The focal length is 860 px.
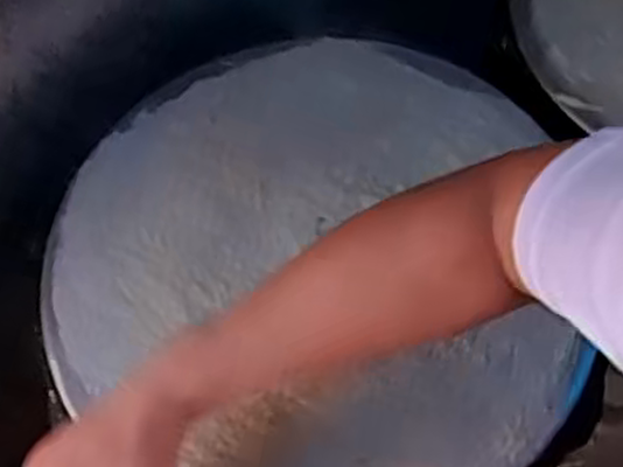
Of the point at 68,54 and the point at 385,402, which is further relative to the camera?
the point at 68,54

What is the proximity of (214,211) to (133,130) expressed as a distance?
0.105m

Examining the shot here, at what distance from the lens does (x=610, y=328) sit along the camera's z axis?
0.314m

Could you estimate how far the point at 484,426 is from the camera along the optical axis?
1.738 feet

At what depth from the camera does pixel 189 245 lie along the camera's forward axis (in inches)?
23.42

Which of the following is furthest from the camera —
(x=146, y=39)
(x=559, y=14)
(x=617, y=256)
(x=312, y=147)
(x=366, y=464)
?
(x=146, y=39)

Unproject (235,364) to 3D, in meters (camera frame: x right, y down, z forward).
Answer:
(-0.038, 0.066, 0.426)

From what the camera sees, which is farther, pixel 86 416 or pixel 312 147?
pixel 312 147

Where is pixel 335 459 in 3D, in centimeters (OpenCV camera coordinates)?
(1.5, 13.9, 52.1)

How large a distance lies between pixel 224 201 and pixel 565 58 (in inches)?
11.17

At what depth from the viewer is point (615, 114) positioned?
640 millimetres

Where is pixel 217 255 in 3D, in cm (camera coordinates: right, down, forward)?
(-6.4, 1.5, 58.9)

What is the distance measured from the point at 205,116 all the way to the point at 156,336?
0.577ft

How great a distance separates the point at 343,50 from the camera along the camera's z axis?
670mm

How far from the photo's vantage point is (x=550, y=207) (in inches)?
13.80

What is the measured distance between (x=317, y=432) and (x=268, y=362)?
120 millimetres

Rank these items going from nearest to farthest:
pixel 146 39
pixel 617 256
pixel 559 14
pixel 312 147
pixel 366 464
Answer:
pixel 617 256 → pixel 366 464 → pixel 312 147 → pixel 559 14 → pixel 146 39

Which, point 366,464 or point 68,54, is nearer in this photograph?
point 366,464

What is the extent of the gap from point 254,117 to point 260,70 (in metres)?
0.044

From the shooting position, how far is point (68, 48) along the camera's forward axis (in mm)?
717

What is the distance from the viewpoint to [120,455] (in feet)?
1.393

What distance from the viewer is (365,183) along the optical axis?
60.5 cm

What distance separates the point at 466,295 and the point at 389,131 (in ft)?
0.779
